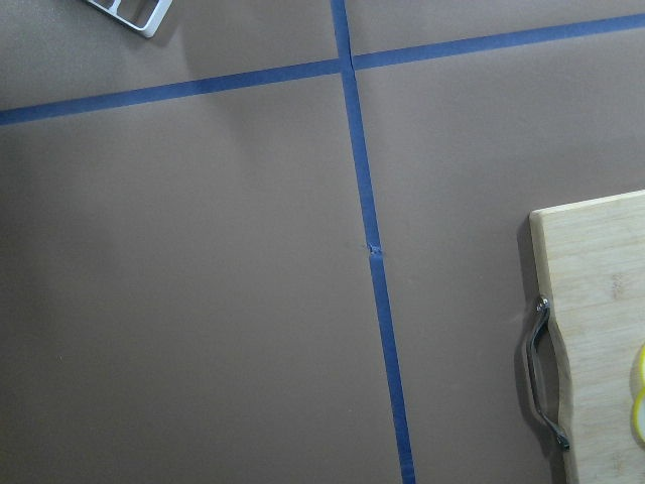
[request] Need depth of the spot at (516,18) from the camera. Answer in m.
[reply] 0.372
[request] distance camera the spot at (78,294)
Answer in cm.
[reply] 35.8
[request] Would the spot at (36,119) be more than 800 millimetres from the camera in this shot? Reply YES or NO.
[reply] NO.
